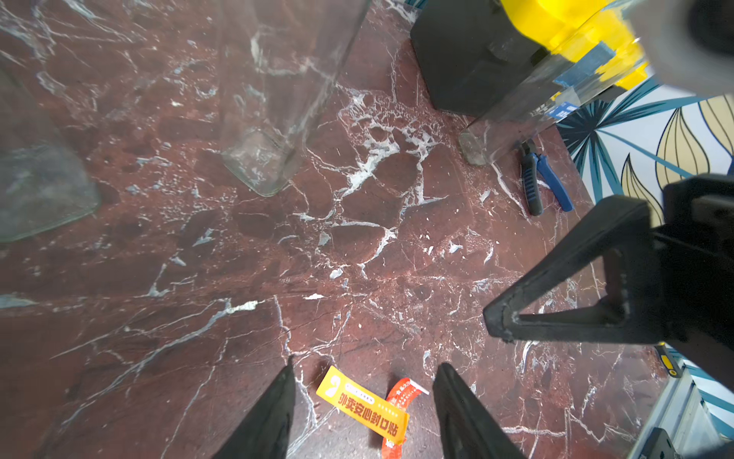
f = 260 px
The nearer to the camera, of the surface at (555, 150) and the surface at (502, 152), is the surface at (502, 152).
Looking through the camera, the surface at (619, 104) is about 535 millimetres away.
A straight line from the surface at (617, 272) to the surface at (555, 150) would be 549 millimetres long.
